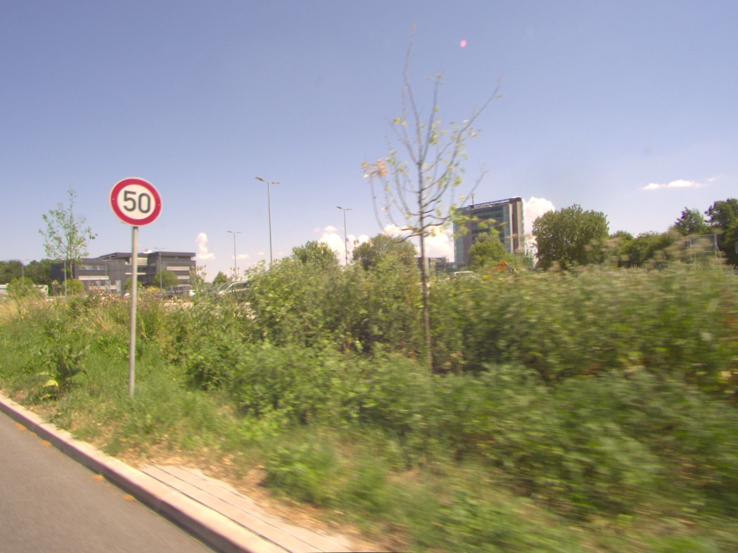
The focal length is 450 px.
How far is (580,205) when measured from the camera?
4353 cm

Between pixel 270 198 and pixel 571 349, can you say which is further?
pixel 270 198

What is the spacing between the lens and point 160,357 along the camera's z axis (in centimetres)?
746

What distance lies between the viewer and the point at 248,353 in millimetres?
6383

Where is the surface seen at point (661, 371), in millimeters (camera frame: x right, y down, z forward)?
(2970, 931, 4644)

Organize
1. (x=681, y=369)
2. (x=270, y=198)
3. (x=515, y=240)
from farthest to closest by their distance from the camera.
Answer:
(x=270, y=198) > (x=515, y=240) > (x=681, y=369)

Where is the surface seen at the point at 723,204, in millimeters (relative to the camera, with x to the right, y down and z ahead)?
(52830, -10313, 68776)

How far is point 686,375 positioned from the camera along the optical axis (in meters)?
4.21

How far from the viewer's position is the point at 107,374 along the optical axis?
655 cm

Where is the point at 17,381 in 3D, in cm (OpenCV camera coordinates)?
(-541, 156, 683)

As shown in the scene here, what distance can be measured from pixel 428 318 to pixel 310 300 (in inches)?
75.6

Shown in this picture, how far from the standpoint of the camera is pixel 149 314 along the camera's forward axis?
9.21 metres

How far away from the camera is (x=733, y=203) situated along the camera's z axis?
221ft

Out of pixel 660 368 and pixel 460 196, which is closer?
pixel 660 368

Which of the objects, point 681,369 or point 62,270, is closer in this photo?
point 681,369

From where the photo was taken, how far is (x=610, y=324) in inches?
187

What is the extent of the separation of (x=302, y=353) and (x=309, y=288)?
2945mm

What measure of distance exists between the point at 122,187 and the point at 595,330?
18.3ft

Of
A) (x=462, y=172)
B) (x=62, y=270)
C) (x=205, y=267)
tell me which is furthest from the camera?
(x=62, y=270)

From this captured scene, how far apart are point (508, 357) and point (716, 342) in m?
1.73

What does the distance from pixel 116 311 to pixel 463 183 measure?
9.00 meters

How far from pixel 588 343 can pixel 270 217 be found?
121 feet

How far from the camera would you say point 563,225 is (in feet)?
147
